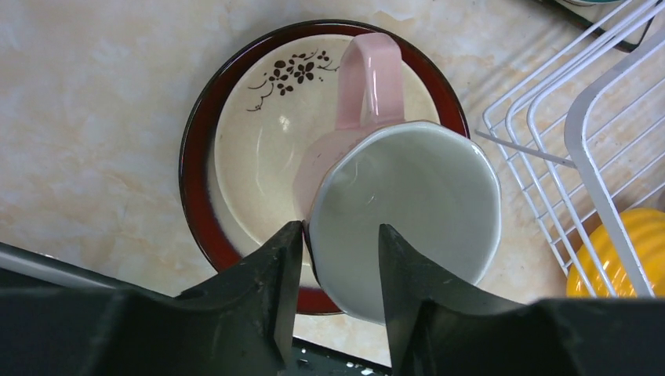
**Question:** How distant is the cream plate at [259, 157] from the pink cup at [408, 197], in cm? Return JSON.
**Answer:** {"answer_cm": 9.8}

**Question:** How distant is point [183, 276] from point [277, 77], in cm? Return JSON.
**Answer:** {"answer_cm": 15.6}

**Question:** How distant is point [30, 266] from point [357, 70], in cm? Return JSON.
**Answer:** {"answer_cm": 24.4}

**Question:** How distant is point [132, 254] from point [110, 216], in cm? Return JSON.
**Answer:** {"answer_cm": 2.9}

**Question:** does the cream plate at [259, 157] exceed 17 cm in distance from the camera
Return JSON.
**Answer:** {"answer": true}

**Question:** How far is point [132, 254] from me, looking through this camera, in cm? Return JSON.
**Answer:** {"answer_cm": 23.2}

